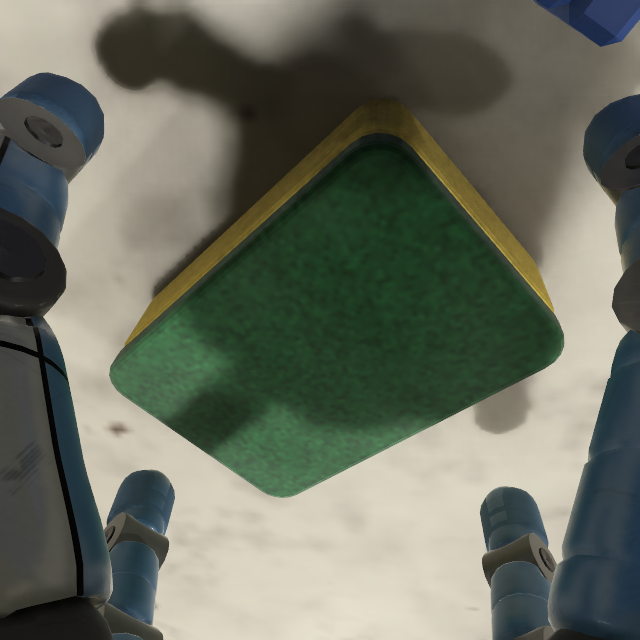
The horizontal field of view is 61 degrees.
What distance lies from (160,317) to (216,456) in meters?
0.046

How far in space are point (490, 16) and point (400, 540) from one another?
0.188 meters

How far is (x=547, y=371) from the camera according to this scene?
0.526 feet

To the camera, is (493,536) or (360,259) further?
(493,536)

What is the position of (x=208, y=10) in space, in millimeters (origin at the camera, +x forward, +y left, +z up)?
(113, 23, 64)

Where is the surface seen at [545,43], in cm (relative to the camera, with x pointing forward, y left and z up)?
(11.0, -4.6, 5.6)

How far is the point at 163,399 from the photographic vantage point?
0.139m

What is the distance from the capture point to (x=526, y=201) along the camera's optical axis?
13.0 centimetres

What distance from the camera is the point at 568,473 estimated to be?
0.186 meters

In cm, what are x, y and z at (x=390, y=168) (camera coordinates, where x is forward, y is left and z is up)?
(9.6, -1.2, 2.7)

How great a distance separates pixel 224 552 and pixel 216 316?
0.162 meters

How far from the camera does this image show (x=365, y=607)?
258 millimetres

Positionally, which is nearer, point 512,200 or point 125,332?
point 512,200

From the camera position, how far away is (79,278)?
0.523 feet

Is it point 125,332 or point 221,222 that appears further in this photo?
point 125,332

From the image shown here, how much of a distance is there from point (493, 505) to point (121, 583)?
94 mm

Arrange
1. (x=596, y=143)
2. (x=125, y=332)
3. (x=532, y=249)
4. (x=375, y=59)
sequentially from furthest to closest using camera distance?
1. (x=125, y=332)
2. (x=532, y=249)
3. (x=375, y=59)
4. (x=596, y=143)

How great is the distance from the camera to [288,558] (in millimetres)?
239

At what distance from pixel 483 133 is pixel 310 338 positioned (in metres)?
0.060

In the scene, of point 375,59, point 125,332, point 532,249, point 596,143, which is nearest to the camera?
point 596,143

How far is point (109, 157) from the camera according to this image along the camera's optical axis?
13.6 cm

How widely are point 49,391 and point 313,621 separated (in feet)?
0.862

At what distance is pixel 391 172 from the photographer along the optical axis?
0.317 feet
